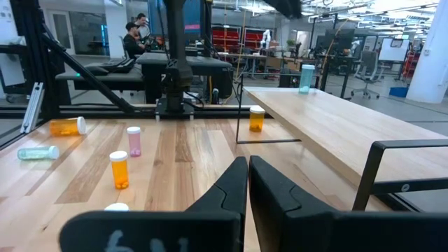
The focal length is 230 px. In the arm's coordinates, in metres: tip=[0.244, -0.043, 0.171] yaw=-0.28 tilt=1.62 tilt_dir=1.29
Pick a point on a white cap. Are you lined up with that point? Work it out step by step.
White cap: at (119, 156)
Going straight down, the gripper lands: below the image
Error right in the image: about -0.180 m
Error up in the image: about 0.235 m
Image right, in the arm's axes = (cos(yaw), sin(yaw)) = (cos(-0.28), sin(-0.28)) = (0.961, -0.276)
Image up, in the arm's axes = (-sin(yaw), cos(yaw)) = (0.276, 0.961)
Move = error right * image right + error up * image up = -0.180 * (0.961, -0.276) + 0.235 * (0.276, 0.961) = (-0.108, 0.276) m
New position = tip + move = (0.244, -0.043) + (-0.108, 0.276) = (0.136, 0.233) m
Length of the move = sqrt((-0.108)^2 + 0.276^2) = 0.296 m
Lined up (within 0.02 m)? 0.296 >= 0.02, so no
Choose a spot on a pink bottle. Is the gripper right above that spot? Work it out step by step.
Pink bottle: at (133, 129)
Going straight down, the gripper lands: below the image
Error right in the image: about -0.201 m
Error up in the image: about 0.349 m
Image right, in the arm's axes = (cos(yaw), sin(yaw)) = (cos(-0.28), sin(-0.28)) = (0.961, -0.276)
Image up, in the arm's axes = (-sin(yaw), cos(yaw)) = (0.276, 0.961)
Move = error right * image right + error up * image up = -0.201 * (0.961, -0.276) + 0.349 * (0.276, 0.961) = (-0.097, 0.391) m
New position = tip + move = (0.244, -0.043) + (-0.097, 0.391) = (0.147, 0.348) m
Length of the move = sqrt((-0.097)^2 + 0.391^2) = 0.403 m
Lined up (within 0.02 m)? 0.403 >= 0.02, so no
